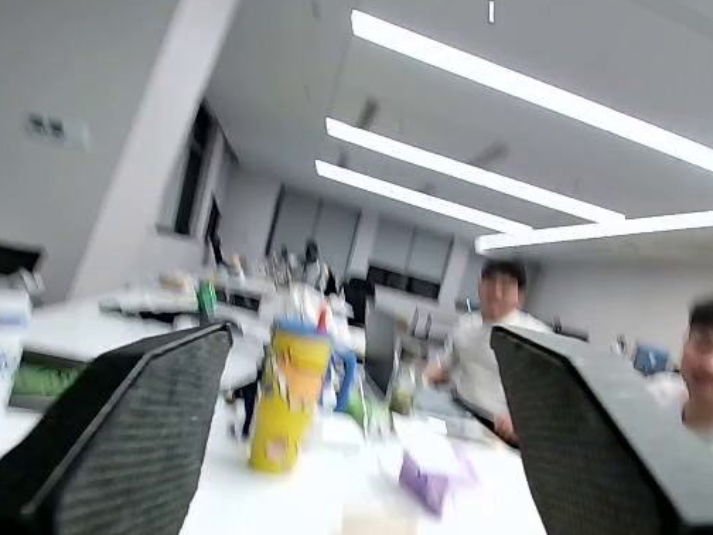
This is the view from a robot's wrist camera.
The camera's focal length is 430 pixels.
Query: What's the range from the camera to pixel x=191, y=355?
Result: 3.1 inches
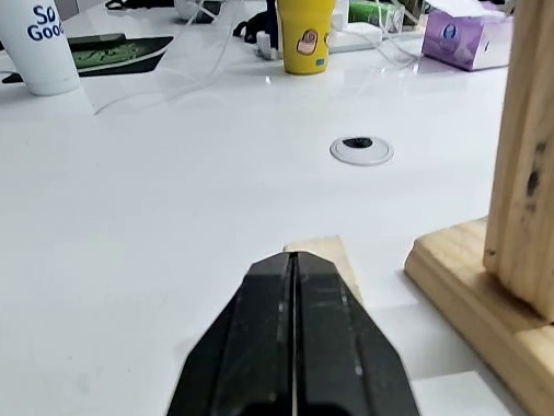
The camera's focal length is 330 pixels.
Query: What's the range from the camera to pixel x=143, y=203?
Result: 10.5 inches
